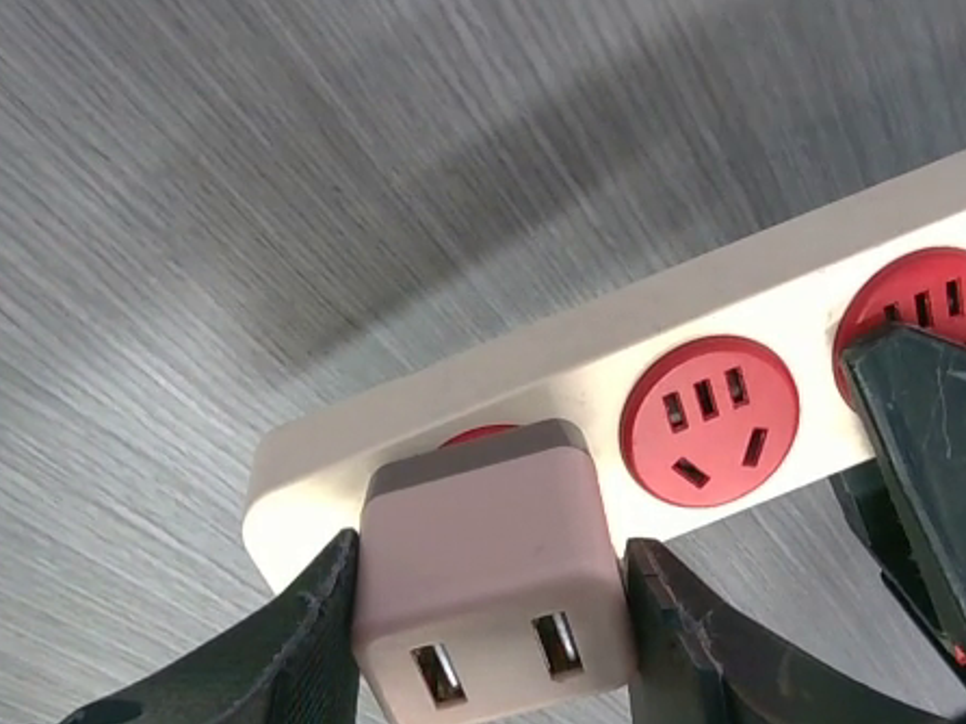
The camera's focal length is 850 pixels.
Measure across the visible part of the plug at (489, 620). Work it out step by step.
True size ≈ 4.6 cm
Edge pixels: (445, 452), (514, 714)
Apparent size = sqrt((514 - 445)^2 + (714 - 452)^2) = 271 px
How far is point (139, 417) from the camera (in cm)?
21.7
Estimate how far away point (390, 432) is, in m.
0.159
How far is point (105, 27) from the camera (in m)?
0.172
